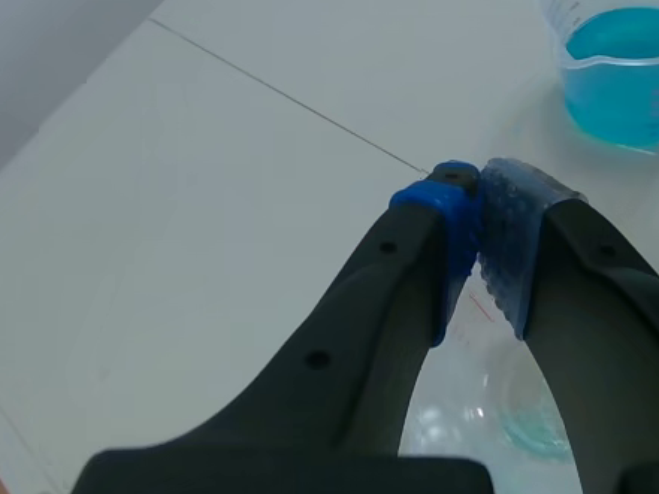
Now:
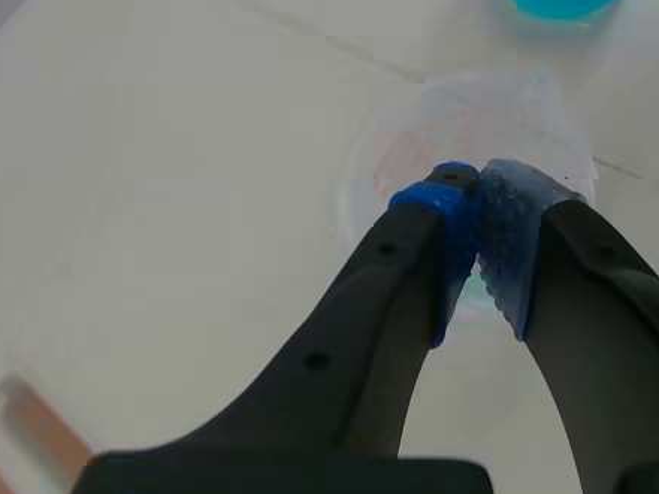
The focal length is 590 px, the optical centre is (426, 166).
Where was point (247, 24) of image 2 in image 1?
[297, 123]
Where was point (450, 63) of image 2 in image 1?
hidden
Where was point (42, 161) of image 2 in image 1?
[87, 255]
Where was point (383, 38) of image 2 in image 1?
[435, 149]
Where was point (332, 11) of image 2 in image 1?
[384, 115]
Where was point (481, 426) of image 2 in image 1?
out of view
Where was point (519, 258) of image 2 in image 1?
on the gripper
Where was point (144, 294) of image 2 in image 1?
[179, 414]
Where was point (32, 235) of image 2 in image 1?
[72, 334]
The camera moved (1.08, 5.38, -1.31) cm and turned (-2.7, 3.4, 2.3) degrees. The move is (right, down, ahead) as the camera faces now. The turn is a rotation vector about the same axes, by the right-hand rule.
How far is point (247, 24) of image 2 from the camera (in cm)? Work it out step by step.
Same point in image 1: (297, 123)
Lens distortion: small
With the camera's turn undone = (297, 123) rotated by (2.7, -3.4, -2.3) degrees = (257, 100)
Shift in y = 100 - 24 = 76 px
Pixels from centre = 100 - 166 = -66 px
Depth = (focal length · move down - pixels from centre · move ahead) / shift = (590 · 5.38 - (-66) · (-1.31)) / 76 = (3174.2 - 86.46) / 76 = 3087.74 / 76 = 40.6 cm
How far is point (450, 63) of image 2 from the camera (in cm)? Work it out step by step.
Same point in image 1: hidden, so can't triangulate
Depth by eye ≈ 34.8 cm
